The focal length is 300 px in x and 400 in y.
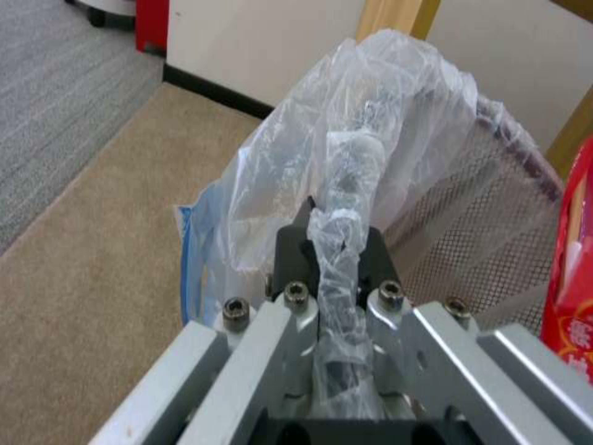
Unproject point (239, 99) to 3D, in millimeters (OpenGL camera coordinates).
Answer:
(-203, 328, -1079)

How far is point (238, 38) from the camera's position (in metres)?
1.004

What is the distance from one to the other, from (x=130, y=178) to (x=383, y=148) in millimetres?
726

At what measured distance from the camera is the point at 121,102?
0.890 metres

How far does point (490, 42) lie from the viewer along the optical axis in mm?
985

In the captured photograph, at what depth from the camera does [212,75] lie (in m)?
1.053

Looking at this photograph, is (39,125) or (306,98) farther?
(39,125)

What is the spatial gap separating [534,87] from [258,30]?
0.961 meters

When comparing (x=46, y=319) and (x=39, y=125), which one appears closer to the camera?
(x=46, y=319)

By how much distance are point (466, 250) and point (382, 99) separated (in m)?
0.132

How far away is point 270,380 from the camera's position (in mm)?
72

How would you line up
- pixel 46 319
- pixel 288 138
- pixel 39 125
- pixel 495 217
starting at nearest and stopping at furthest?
pixel 288 138, pixel 495 217, pixel 46 319, pixel 39 125

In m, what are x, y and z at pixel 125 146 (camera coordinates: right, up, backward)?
(-0.441, 0.146, -0.770)

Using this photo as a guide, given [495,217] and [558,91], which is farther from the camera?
[558,91]

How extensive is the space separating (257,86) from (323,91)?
0.996 metres

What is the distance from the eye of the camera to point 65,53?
0.963 metres

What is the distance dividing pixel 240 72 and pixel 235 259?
102.2 centimetres

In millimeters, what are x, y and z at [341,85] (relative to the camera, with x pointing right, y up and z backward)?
(19, 45, -131)

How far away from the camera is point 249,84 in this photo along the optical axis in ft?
3.497

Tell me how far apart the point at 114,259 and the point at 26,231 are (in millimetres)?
153

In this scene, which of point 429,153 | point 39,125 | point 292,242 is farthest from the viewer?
point 39,125

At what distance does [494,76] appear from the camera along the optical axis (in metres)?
1.030

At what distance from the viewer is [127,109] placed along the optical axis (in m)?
0.880
